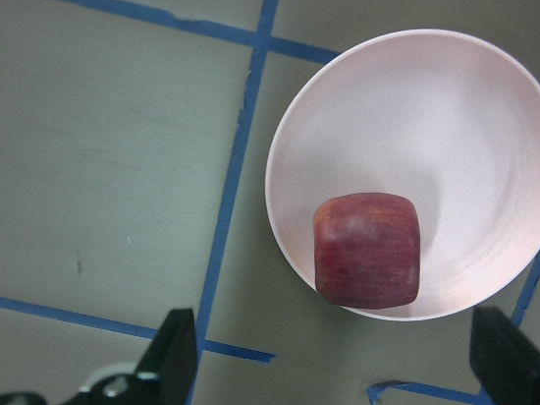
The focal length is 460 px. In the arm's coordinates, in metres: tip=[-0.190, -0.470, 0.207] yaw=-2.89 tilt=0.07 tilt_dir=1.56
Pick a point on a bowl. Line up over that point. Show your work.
Bowl: pixel (426, 116)
Spot straight below the gripper: (325, 215)
Offset right in the picture ≈ 0.071 m
Offset up in the picture ≈ 0.054 m
Picture right, in the arm's axes = (cos(yaw), sin(yaw)) = (cos(-2.89), sin(-2.89)) = (-0.969, -0.249)
Picture up, in the arm's axes = (-sin(yaw), cos(yaw)) = (0.249, -0.969)
Move = offset right × picture right + offset up × picture up = 0.071 × (-0.969, -0.249) + 0.054 × (0.249, -0.969) = (-0.055, -0.070) m
Goal = tip + move = (-0.190, -0.470) + (-0.055, -0.070) = (-0.245, -0.540) m
Distance to move = √((-0.055)² + (-0.070)²) = 0.089 m
Lined up to begin with (within 0.02 m)? 0.089 ≥ 0.02, so no
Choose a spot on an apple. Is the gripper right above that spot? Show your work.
Apple: pixel (365, 230)
Spot straight below the gripper: (325, 215)
Offset right in the picture ≈ 0.024 m
Offset up in the picture ≈ -0.004 m
Picture right, in the arm's axes = (cos(yaw), sin(yaw)) = (cos(-2.89), sin(-2.89)) = (-0.969, -0.249)
Picture up, in the arm's axes = (-sin(yaw), cos(yaw)) = (0.249, -0.969)
Move = offset right × picture right + offset up × picture up = 0.024 × (-0.969, -0.249) + (-0.004) × (0.249, -0.969) = (-0.024, -0.002) m
Goal = tip + move = (-0.190, -0.470) + (-0.024, -0.002) = (-0.214, -0.472) m
Distance to move = √((-0.024)² + (-0.002)²) = 0.024 m
Lined up (within 0.02 m)? 0.024 ≥ 0.02, so no
